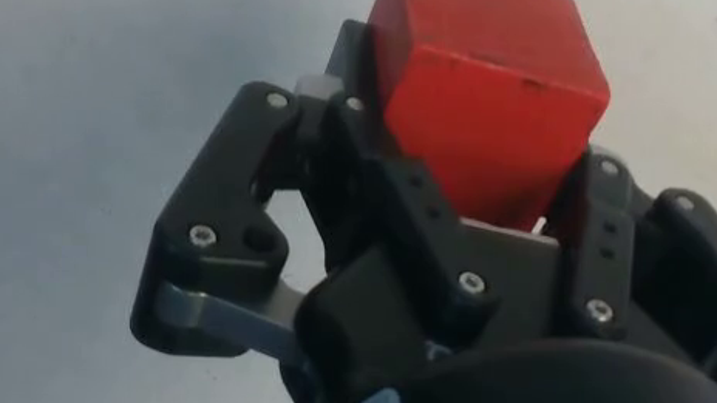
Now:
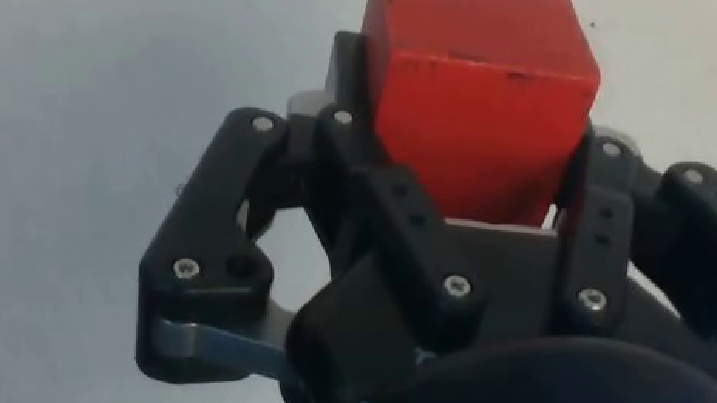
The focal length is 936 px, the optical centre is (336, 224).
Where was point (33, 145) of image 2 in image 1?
[121, 221]
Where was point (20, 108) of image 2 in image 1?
[118, 182]
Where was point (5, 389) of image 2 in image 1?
out of view
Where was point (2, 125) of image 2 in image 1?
[93, 197]
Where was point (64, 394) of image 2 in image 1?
out of view
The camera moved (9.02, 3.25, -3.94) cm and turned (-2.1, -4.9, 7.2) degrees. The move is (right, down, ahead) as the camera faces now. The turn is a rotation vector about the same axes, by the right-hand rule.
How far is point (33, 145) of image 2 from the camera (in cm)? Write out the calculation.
Same point in image 1: (121, 221)
Lens distortion: small
Without the rotation = (121, 221) rotated by (2.1, 4.9, -7.2) degrees = (203, 209)
Disparity in x = 203 - 33 = 170 px
Pixels from centre = 203 - 336 = -133 px
Depth = (focal length · move right - pixels from centre · move ahead) / disparity = (936 · 9.02 - (-133) · (-3.94)) / 170 = (8442.72 - 524.02) / 170 = 7918.7 / 170 = 46.6 cm
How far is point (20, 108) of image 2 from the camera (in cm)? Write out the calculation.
Same point in image 1: (118, 182)
Lens distortion: small
Without the rotation = (118, 182) rotated by (2.1, 4.9, -7.2) degrees = (195, 171)
Disparity in x = 195 - 20 = 175 px
Pixels from centre = 195 - 336 = -141 px
Depth = (focal length · move right - pixels from centre · move ahead) / disparity = (936 · 9.02 - (-141) · (-3.94)) / 175 = (8442.72 - 555.54) / 175 = 7887.18 / 175 = 45.1 cm
